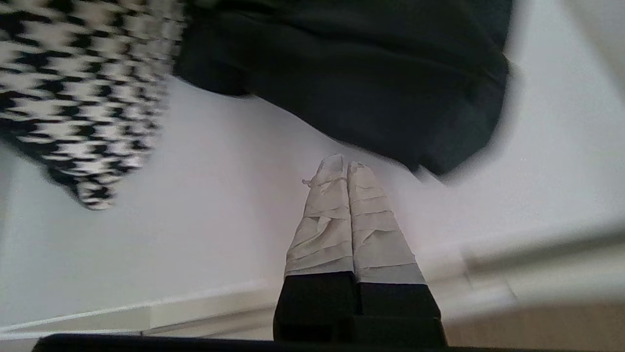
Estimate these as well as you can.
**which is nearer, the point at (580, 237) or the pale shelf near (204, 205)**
the pale shelf near (204, 205)

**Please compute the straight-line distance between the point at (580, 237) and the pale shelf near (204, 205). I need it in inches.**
about 16.2 in

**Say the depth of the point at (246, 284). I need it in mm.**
about 251 mm

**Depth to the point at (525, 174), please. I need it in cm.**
about 38.5 cm

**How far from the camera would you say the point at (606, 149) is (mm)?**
about 456 mm

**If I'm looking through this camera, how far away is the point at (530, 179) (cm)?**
about 38.4 cm

